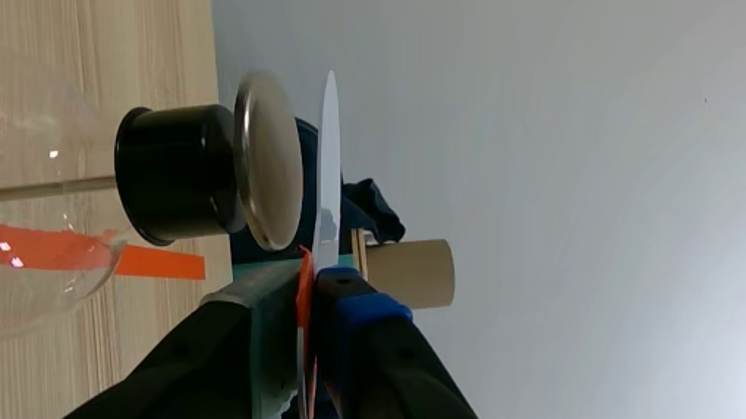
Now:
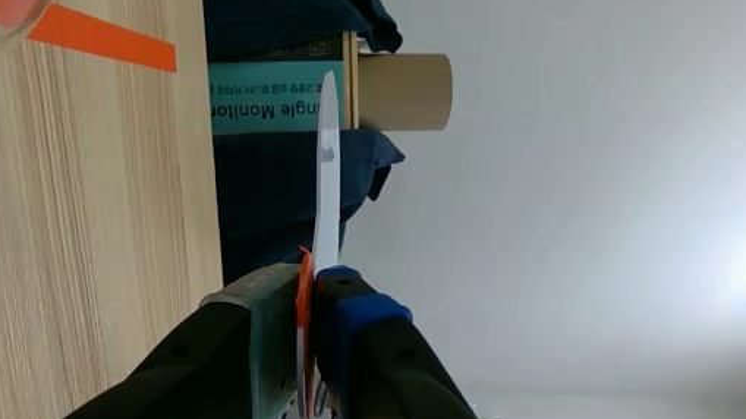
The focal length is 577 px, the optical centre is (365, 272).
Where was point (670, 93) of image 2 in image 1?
[665, 244]
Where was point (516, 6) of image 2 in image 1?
[507, 185]
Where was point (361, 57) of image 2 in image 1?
[368, 248]
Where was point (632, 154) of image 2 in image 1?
[642, 303]
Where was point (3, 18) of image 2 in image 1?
[67, 261]
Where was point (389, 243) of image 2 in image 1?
hidden
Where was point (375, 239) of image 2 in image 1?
hidden
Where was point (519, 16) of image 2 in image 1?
[511, 193]
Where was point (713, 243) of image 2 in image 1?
out of view
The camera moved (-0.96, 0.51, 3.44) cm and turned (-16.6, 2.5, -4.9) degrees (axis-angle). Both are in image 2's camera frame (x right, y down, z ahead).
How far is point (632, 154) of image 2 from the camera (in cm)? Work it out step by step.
In image 1: (642, 303)
Lens distortion: small
Corrected for the turn = (642, 303) rotated by (16.6, -2.5, 4.9) degrees = (620, 157)
Disparity in x = 620 - 632 = -12 px
Pixels from centre = 620 - 365 = 255 px
Depth = (focal length * move right - pixels from centre * move ahead) / disparity = (577 * (-0.96) - 255 * 3.44) / (-12) = (-553.92 - 877.2) / (-12) = -1431.12 / (-12) = 119.3 cm
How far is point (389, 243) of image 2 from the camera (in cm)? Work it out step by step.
In image 1: hidden, so can't triangulate
Depth by eye: about 157.8 cm
